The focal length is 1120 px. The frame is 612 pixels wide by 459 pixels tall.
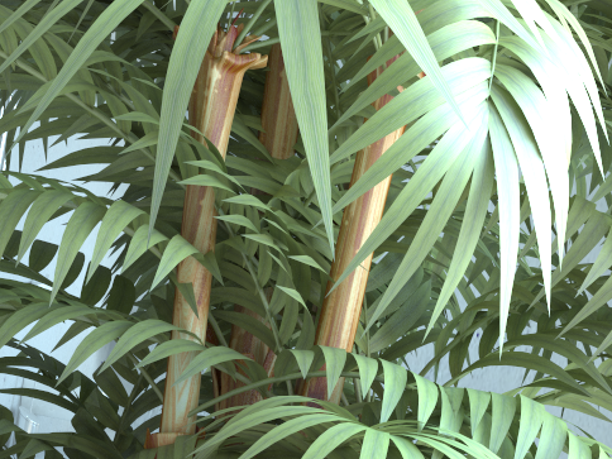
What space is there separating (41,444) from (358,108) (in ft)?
1.33

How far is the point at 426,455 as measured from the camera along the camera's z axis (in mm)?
633

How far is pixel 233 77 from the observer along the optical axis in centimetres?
71

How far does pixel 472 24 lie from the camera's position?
0.45 meters

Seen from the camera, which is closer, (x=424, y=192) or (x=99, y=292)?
(x=424, y=192)

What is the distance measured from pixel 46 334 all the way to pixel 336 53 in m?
1.25

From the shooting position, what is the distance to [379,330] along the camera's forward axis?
2.53 ft

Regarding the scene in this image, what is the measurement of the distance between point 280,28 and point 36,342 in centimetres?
170

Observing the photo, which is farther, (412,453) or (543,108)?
(412,453)

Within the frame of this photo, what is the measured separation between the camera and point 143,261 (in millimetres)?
955

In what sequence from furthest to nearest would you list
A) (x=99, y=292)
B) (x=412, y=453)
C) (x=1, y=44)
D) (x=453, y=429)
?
(x=99, y=292) → (x=1, y=44) → (x=453, y=429) → (x=412, y=453)

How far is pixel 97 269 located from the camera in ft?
2.68

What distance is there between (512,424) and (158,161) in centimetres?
46

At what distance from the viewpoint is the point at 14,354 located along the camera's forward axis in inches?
74.6

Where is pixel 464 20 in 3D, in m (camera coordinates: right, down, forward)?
(0.06, -0.08, 0.45)

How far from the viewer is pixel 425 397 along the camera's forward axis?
1.94ft

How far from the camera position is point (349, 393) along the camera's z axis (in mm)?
889

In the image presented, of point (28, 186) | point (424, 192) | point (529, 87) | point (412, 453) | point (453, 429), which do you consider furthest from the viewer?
point (28, 186)

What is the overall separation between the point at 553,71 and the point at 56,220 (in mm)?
1552

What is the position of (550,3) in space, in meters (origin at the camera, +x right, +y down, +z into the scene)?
(0.11, -0.10, 0.50)

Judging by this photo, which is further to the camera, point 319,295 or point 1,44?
point 319,295

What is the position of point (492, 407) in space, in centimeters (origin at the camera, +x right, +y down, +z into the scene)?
(10, 9, 59)

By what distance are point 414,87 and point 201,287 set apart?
12.7 inches
